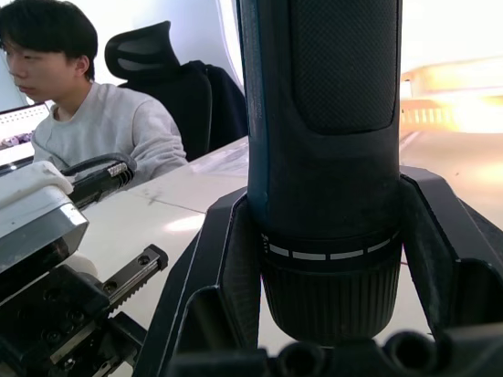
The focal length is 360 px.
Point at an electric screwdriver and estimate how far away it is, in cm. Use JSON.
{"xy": [320, 13], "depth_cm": 6.5}
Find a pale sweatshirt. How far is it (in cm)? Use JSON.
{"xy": [118, 120], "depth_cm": 90.3}
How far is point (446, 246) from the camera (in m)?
0.063
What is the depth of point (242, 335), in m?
0.067
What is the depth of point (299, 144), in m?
0.072
